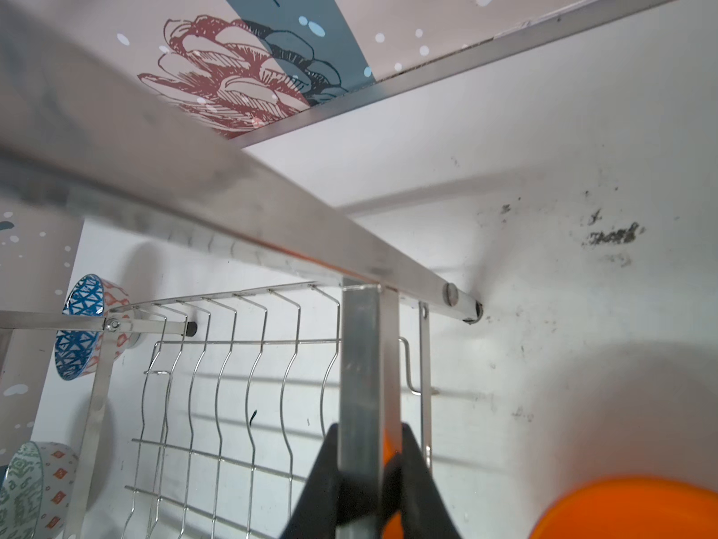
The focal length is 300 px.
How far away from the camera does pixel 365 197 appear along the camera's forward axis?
10.70 inches

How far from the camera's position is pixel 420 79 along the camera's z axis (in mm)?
282

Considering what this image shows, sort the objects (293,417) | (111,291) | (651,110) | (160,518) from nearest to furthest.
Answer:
1. (651,110)
2. (293,417)
3. (160,518)
4. (111,291)

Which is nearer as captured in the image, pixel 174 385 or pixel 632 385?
pixel 632 385

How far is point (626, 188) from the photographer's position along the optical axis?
176 millimetres

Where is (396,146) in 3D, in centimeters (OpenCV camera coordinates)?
(3.3, -10.2, 26.6)

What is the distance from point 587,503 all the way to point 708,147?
7.44 inches

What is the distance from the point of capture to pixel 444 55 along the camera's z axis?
10.92 inches

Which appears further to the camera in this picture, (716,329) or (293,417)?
(293,417)

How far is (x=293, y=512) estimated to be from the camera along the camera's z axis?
0.065 meters

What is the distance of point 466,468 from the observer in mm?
192

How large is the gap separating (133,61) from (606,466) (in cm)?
51.7

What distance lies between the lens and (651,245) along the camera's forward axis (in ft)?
0.543

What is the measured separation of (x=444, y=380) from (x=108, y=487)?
0.436m

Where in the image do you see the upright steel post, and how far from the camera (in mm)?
(361, 364), 74 mm

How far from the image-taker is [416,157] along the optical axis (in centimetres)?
25.3

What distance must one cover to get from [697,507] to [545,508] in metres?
0.077

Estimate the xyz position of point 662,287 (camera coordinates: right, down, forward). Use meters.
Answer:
(0.167, 0.009, 0.160)
